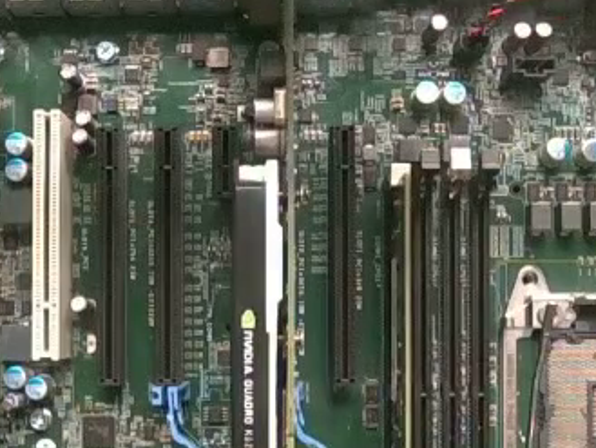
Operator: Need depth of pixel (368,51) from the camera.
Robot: 27 cm
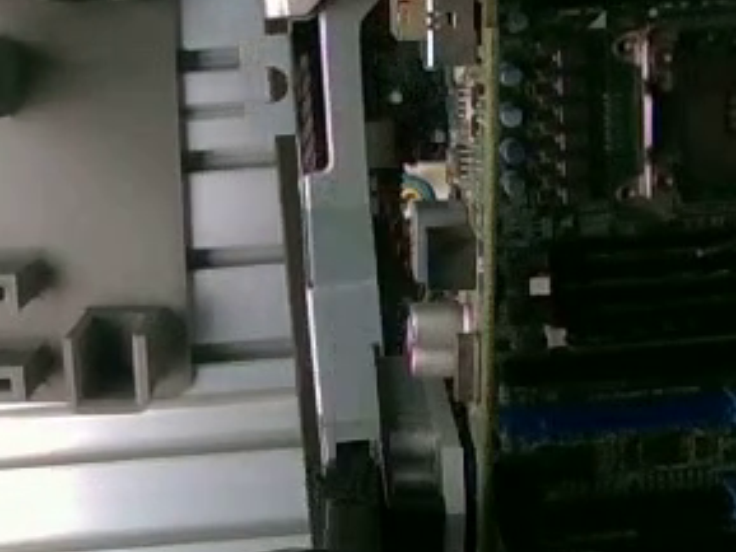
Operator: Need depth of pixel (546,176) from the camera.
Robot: 38 cm
